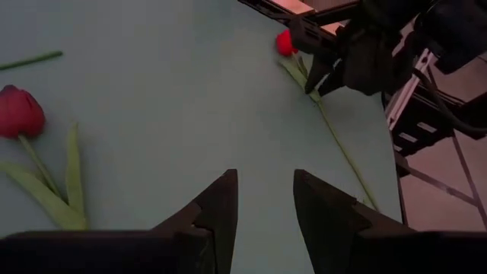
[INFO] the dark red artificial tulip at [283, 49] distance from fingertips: 35.6 cm
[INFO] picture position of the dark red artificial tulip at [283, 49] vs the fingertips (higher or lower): higher
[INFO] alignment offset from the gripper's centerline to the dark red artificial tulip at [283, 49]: 5.3 cm right; 5.6 cm up
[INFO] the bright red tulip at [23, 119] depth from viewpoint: 20.6 cm
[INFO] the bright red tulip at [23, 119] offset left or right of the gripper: 19.8 cm left
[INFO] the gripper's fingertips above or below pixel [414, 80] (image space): below
